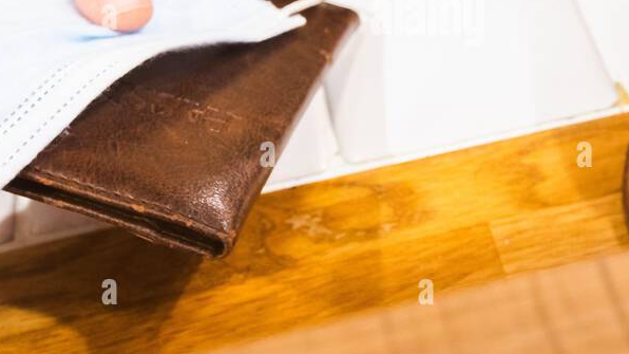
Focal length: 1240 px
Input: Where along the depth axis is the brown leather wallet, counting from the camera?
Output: 15.4in
